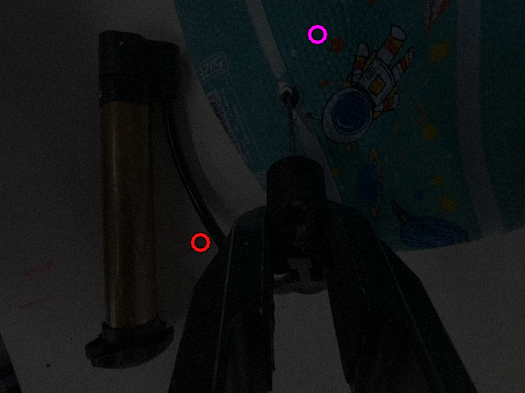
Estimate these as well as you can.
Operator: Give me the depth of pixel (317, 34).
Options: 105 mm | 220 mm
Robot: 105 mm
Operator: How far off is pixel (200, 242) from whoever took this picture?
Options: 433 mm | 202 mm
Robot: 202 mm
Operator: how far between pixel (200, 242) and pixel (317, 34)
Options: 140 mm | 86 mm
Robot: 140 mm
